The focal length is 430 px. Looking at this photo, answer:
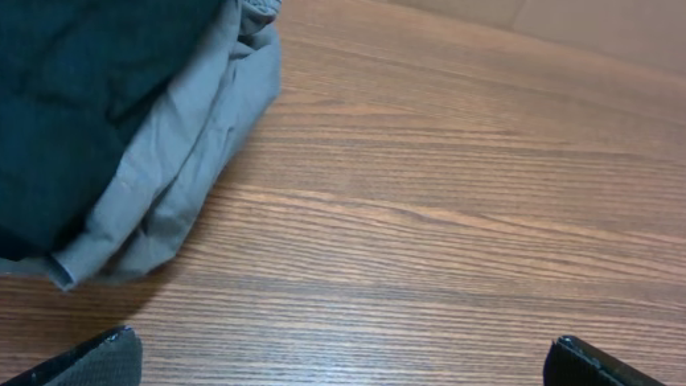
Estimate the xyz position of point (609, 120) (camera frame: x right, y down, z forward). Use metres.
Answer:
(0.324, -0.087, 0.516)

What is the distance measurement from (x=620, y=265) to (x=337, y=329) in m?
0.250

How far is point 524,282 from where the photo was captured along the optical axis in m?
0.302

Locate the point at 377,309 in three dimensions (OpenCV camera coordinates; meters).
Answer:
(0.021, 0.070, 0.256)

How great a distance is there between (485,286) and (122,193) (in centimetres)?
23.0

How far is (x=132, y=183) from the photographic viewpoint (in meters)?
0.168

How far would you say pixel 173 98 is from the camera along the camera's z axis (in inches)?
7.33

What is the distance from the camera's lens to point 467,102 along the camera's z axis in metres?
0.453

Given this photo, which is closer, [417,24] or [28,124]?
[28,124]

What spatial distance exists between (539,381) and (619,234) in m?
0.186

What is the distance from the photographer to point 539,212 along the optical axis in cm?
36.0

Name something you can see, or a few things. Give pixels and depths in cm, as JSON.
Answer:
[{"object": "grey garment", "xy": [187, 160], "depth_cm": 18.9}]

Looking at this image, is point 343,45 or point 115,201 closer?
point 115,201

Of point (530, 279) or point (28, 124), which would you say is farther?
point (530, 279)

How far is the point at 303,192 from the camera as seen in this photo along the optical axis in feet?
0.999

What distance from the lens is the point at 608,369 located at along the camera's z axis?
0.243 feet

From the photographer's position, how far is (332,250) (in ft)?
0.907

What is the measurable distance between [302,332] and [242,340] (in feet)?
0.105
